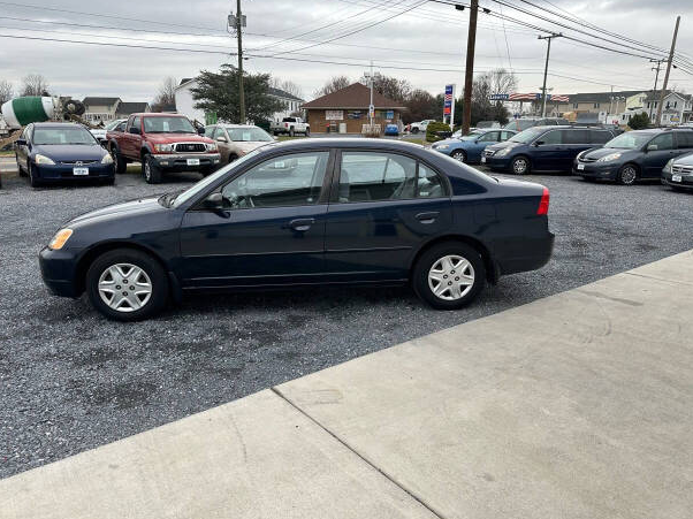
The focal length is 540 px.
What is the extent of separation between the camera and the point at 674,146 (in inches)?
606

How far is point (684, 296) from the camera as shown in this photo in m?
5.35

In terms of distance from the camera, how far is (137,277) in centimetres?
449

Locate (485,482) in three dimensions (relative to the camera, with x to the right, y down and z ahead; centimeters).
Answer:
(66, 107, 260)

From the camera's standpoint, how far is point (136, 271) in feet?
14.7

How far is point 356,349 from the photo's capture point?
4106 mm

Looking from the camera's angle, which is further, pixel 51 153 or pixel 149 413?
pixel 51 153

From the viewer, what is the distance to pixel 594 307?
5003 mm

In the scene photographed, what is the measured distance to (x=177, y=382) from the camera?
3567 millimetres

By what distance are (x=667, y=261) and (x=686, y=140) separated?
36.5 feet

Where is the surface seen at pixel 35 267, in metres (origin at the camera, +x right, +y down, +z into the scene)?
(-3.64, 0.09, 6.26)

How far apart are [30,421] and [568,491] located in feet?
9.56

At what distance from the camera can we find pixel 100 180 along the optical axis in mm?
13264

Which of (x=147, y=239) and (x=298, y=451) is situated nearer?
(x=298, y=451)

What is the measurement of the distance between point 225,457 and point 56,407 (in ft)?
4.03

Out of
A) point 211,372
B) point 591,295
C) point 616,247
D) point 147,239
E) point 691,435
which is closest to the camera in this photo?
point 691,435

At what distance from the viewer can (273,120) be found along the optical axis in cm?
6077

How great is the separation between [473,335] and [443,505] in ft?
6.72

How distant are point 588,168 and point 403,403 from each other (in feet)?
46.4

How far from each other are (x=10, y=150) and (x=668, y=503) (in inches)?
1323

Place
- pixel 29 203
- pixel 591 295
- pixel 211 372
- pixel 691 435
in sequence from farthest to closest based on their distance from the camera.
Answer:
1. pixel 29 203
2. pixel 591 295
3. pixel 211 372
4. pixel 691 435

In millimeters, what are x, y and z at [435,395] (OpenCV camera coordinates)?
(560, 853, 3401)

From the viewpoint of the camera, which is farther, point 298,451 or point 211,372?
point 211,372
